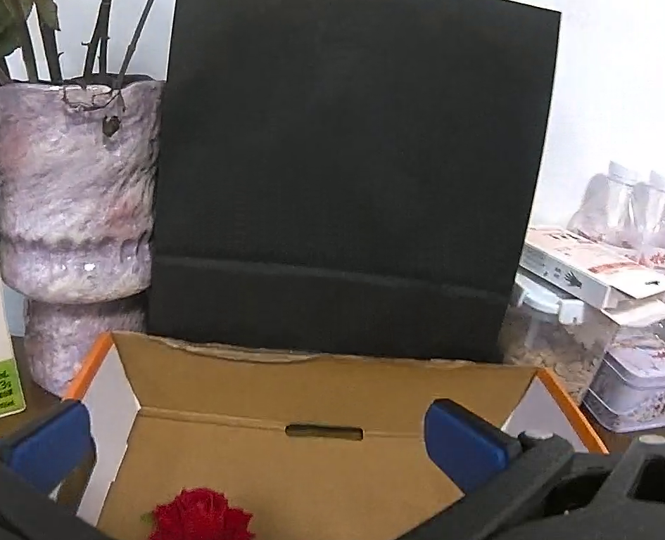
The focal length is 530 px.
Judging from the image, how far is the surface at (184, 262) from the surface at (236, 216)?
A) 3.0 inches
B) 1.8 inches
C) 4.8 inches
B
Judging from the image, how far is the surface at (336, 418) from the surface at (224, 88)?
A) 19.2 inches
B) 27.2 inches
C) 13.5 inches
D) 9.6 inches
D
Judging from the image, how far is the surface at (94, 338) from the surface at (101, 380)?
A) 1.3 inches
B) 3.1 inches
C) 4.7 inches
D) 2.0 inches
D
